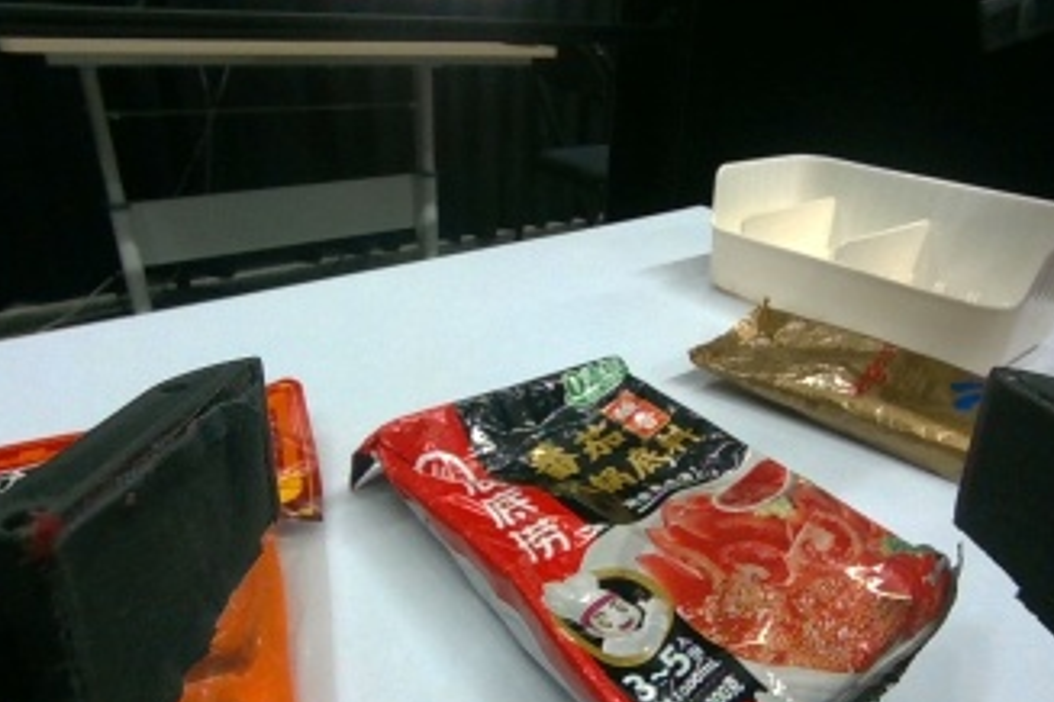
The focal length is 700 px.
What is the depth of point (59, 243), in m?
1.883
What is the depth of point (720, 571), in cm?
22.9
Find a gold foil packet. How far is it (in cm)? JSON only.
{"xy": [884, 394], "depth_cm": 36.6}
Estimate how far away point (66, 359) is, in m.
0.400
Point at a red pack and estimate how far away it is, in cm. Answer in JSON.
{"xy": [713, 600], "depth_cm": 21.5}
